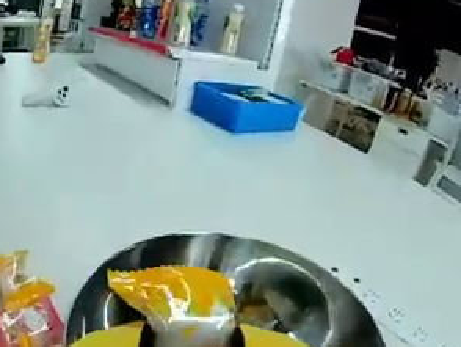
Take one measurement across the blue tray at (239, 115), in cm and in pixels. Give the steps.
True span ≈ 32.1 cm
Edges: (191, 104), (301, 115)
Span in pixels = sqrt((301 - 191)^2 + (115 - 104)^2) = 111 px
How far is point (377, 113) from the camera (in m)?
2.111
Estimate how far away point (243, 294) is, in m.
0.232
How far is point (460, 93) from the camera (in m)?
4.851
